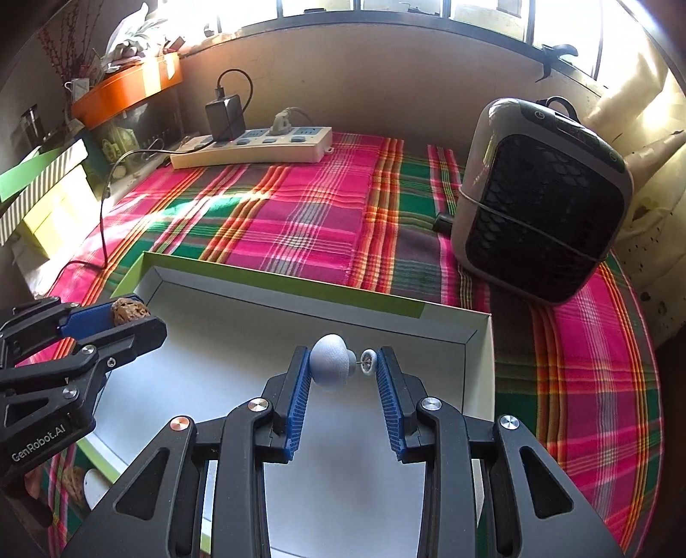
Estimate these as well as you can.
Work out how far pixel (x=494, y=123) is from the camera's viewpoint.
10.8 cm.
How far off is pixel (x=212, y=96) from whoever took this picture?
39.0 cm.
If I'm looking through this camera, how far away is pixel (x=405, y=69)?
29.6 cm.
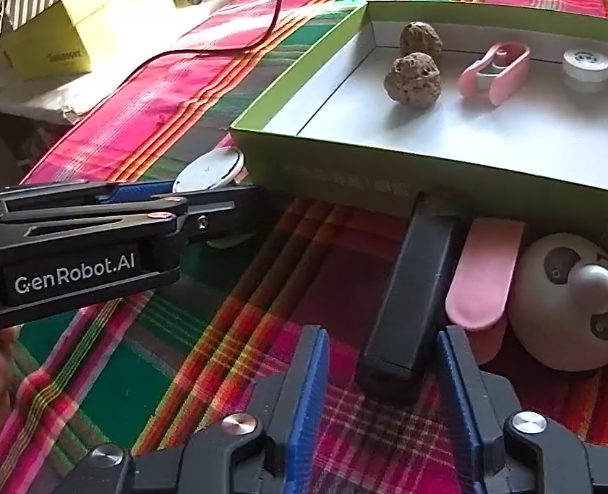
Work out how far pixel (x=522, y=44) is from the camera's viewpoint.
20.4 cm.
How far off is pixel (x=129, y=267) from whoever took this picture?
10.8 cm.
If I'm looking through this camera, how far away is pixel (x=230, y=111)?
27.5 cm.
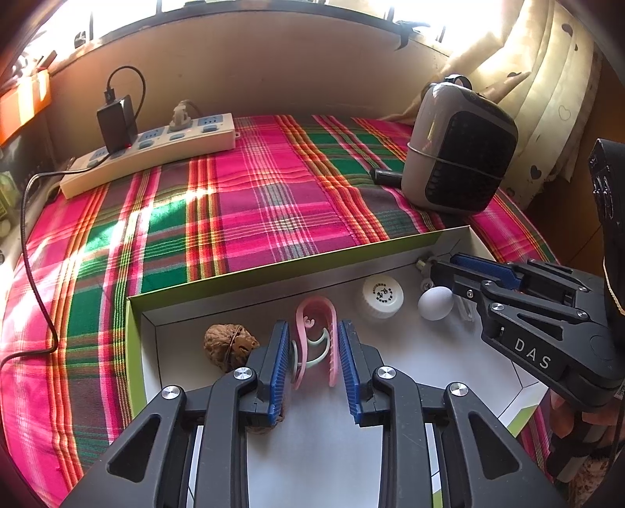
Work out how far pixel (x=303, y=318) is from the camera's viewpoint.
12.1 cm.
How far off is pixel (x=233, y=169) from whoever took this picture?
22.5 cm.
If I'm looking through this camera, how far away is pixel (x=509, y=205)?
29.7 cm.
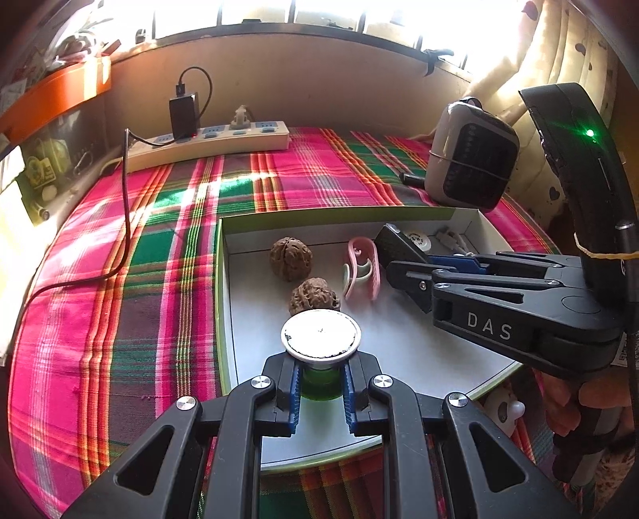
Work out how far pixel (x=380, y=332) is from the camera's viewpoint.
15.0 cm.
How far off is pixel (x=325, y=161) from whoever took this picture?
30.7 cm.
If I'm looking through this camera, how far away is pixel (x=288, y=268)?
14.9 cm.
